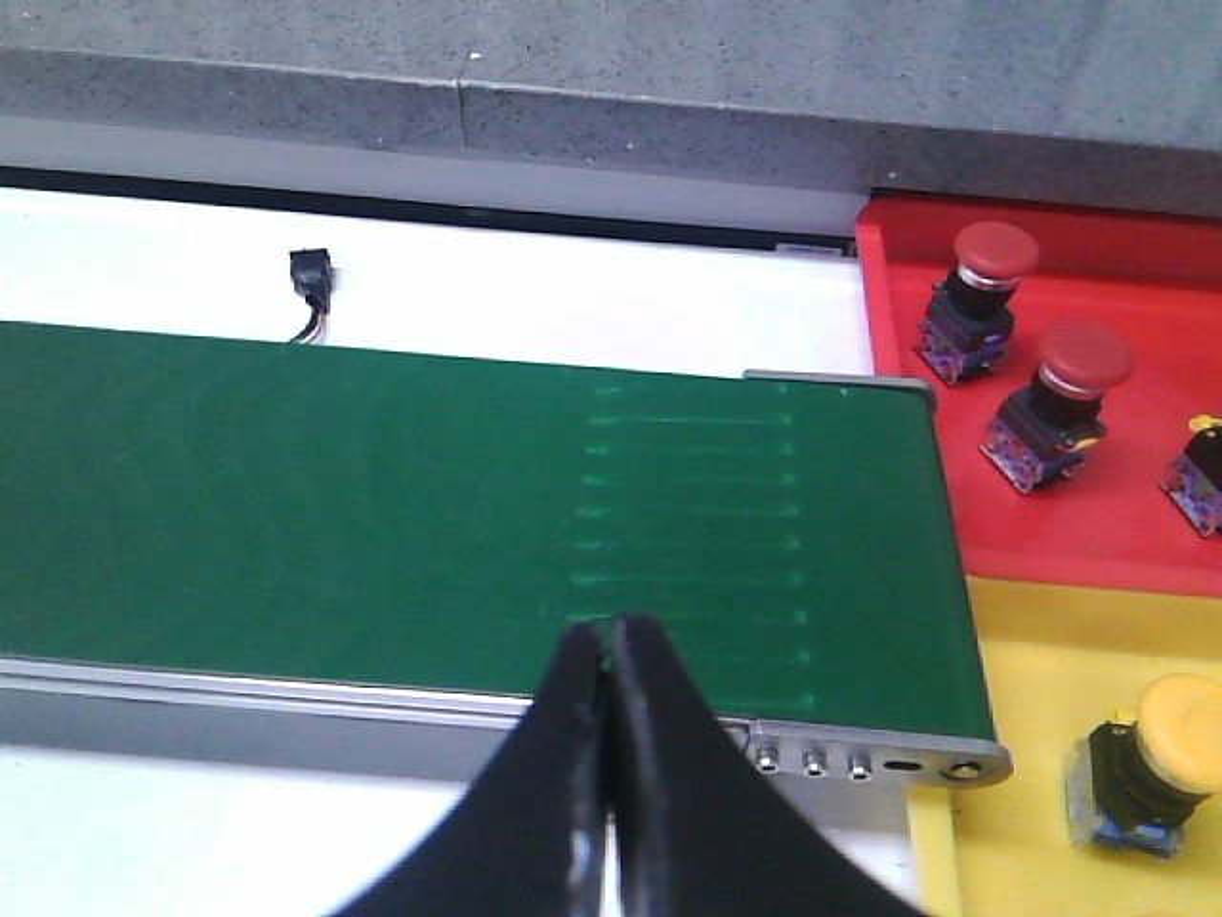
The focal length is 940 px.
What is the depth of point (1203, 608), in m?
0.37
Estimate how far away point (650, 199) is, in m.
0.54
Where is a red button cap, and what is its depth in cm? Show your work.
Position in the image: (995, 249)
Opposite edges: (955, 251), (1037, 251)
Size in pixels = 1037 − 955 = 82 px
True size ≈ 3.6 cm
Depth = focal length × true size / size in pixels = 940 × 3.6 / 82 = 41.3 cm
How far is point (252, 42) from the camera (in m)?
0.50
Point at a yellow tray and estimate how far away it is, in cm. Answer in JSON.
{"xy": [1072, 650], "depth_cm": 38.3}
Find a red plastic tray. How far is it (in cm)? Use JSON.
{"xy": [1142, 276], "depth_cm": 52.9}
